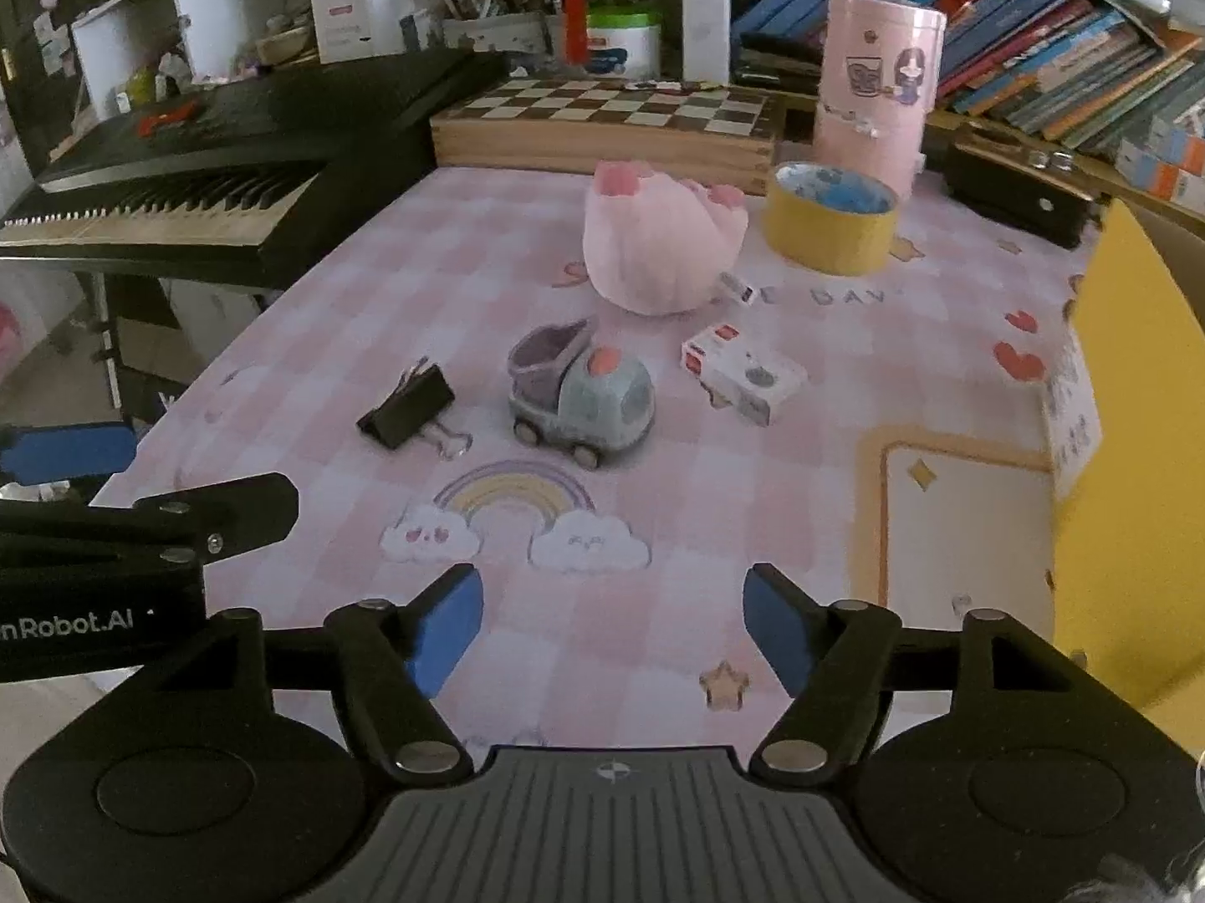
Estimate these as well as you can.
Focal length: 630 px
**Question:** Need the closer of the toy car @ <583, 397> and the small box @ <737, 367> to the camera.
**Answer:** The toy car.

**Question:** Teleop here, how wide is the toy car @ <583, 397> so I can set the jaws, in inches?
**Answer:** 2.3 inches.

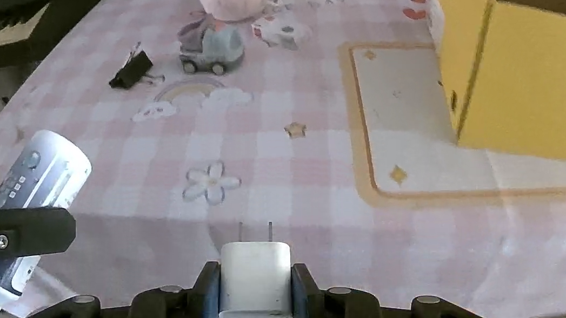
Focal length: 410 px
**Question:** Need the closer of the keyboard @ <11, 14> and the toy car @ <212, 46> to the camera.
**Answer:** The toy car.

